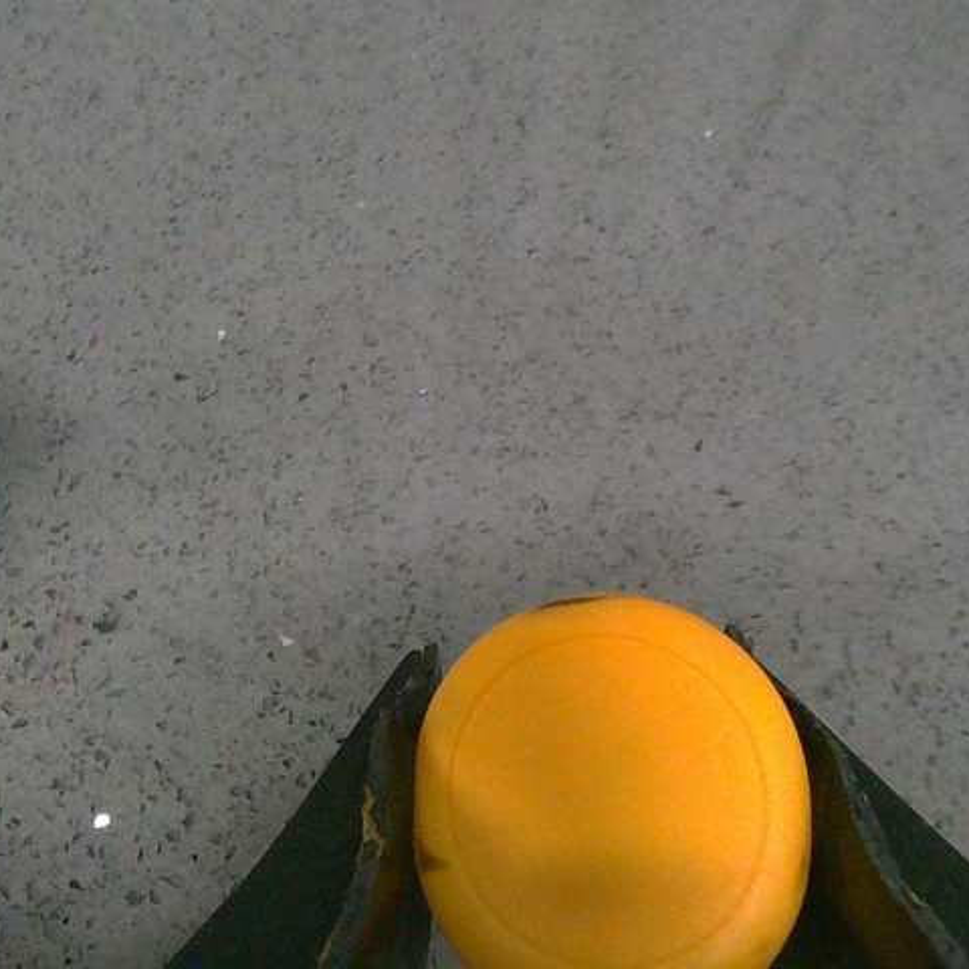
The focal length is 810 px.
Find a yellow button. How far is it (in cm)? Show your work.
Location: (610, 786)
Opposite edges: (416, 782), (808, 782)
Apparent size = 808 − 416 = 392 px
Real size ≈ 3.6 cm
Distance = focal length × real size / apparent size = 810 × 3.6 / 392 = 7.4 cm
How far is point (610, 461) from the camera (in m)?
0.208
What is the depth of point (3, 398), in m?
0.197
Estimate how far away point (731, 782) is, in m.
0.072
